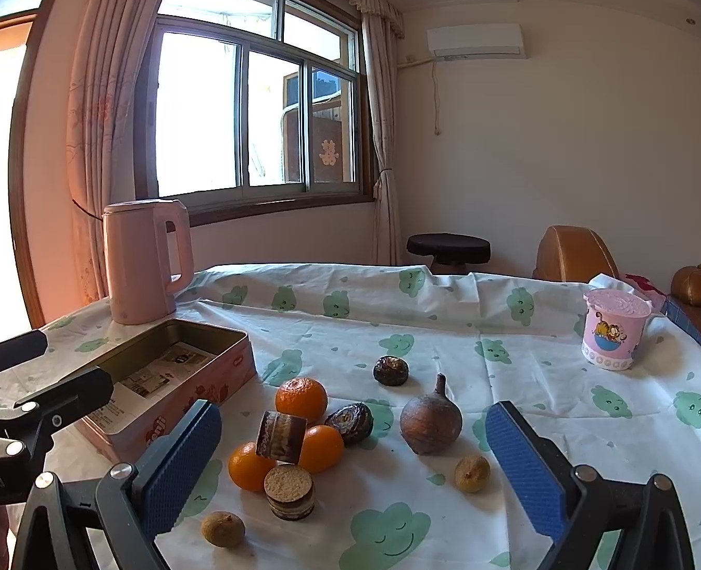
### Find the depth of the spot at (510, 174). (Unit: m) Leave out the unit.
2.13

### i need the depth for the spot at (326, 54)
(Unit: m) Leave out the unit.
2.02

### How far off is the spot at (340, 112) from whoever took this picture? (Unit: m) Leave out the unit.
2.22

